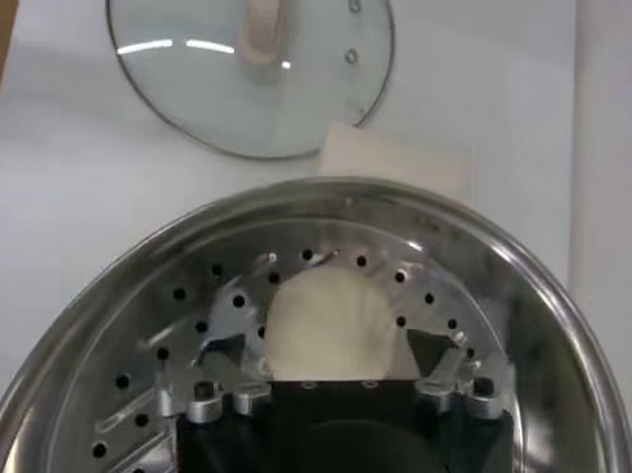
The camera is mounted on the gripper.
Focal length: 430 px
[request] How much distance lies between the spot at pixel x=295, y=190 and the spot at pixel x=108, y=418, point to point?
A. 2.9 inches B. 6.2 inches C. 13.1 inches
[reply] B. 6.2 inches
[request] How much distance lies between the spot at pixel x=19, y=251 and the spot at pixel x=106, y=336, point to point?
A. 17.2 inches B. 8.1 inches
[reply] B. 8.1 inches
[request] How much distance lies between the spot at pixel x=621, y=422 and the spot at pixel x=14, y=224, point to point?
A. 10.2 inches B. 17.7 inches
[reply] B. 17.7 inches
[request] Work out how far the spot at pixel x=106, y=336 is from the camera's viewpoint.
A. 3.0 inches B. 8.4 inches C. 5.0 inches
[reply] B. 8.4 inches
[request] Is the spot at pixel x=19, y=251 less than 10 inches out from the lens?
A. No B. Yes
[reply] A. No
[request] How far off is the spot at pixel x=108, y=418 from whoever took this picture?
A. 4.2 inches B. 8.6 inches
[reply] B. 8.6 inches
